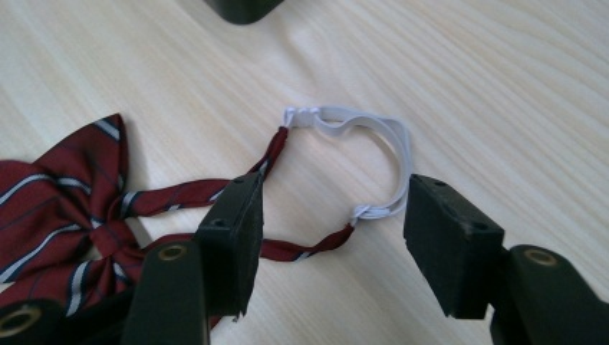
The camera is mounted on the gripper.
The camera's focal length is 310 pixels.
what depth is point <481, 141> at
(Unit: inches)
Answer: Approximately 6.7 inches.
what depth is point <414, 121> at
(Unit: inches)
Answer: Approximately 6.8 inches.
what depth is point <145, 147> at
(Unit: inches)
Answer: Approximately 6.8 inches.
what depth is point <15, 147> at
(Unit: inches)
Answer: Approximately 6.9 inches.
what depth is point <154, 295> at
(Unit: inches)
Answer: Approximately 2.2 inches.
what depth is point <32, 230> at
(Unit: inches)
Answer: Approximately 5.9 inches.
